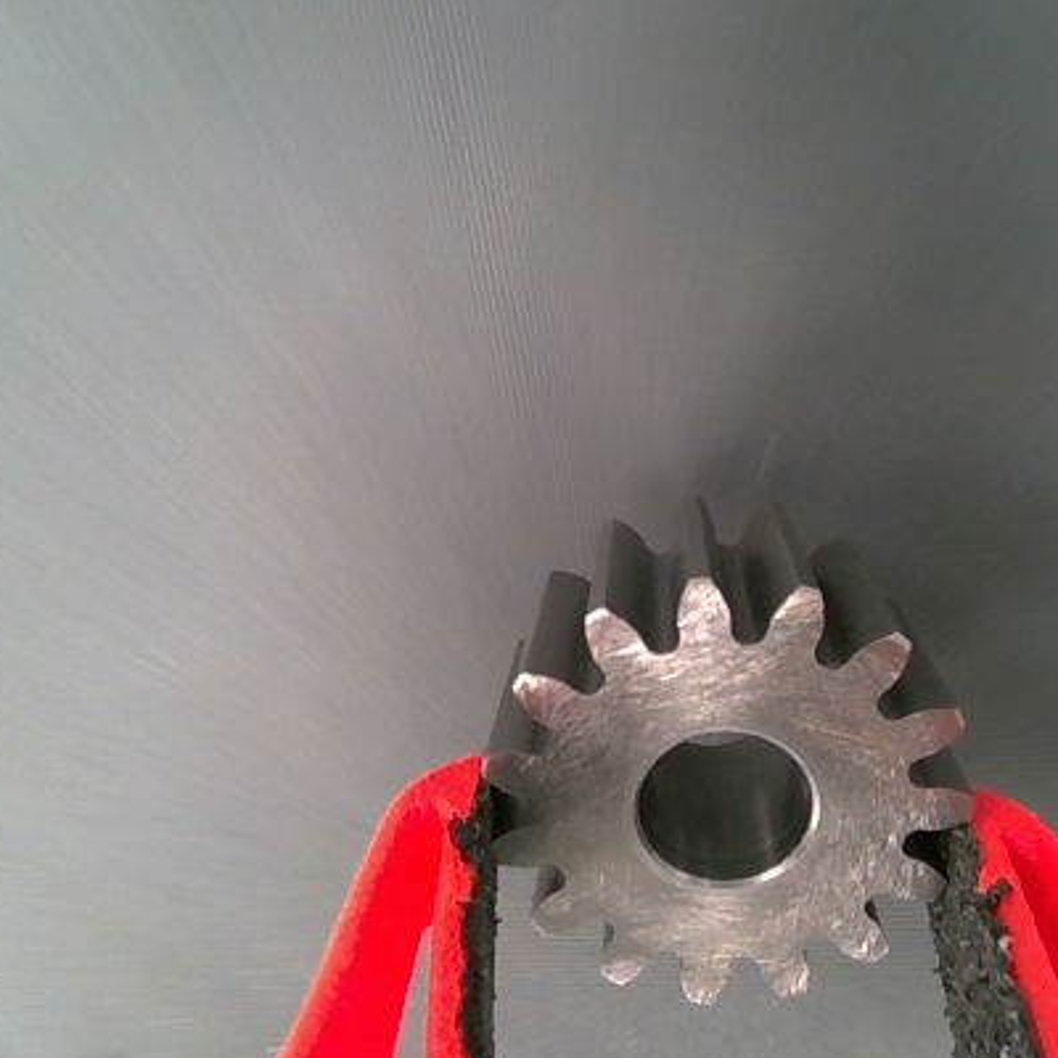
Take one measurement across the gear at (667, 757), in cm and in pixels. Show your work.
Real size: about 3.9 cm
Edge pixels: (490, 775), (961, 728)
Size in pixels = sqrt((961 - 490)^2 + (775 - 728)^2) = 473 px
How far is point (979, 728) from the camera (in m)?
0.129
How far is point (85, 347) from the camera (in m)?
0.119
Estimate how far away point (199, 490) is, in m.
0.125
